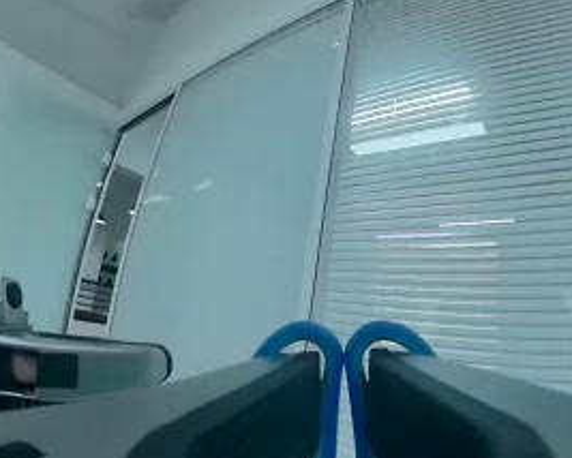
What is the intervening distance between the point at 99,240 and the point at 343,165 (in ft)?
6.088

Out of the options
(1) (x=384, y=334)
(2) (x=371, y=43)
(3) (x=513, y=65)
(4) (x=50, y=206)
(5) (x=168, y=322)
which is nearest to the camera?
(1) (x=384, y=334)

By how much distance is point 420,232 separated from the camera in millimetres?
610

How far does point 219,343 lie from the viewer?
0.884 m

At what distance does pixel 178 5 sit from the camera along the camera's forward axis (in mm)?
2107

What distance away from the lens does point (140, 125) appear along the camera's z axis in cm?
195.4

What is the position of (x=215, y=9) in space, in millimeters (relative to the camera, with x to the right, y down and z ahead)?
(-444, -1244, 1624)

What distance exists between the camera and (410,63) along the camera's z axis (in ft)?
2.400

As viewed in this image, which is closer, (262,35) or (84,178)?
(262,35)

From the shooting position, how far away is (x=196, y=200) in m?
1.152

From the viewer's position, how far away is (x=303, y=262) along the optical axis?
30.44 inches

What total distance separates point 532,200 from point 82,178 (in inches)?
91.68

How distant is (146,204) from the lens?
55.24 inches

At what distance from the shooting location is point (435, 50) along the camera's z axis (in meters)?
0.688

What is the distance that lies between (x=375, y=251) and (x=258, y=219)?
0.375 m

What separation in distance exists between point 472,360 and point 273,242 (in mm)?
545

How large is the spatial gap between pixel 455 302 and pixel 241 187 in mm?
704

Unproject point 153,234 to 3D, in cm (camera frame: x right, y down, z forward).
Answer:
(-53.6, 2.7, 129.1)

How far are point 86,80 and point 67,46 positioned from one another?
28.3 cm

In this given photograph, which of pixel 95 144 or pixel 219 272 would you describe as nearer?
pixel 219 272

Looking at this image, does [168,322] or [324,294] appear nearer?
[324,294]

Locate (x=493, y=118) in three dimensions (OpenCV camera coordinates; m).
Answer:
(0.424, -0.224, 0.555)

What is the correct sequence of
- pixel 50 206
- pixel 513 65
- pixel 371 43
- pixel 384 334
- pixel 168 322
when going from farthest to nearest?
pixel 50 206, pixel 168 322, pixel 371 43, pixel 513 65, pixel 384 334
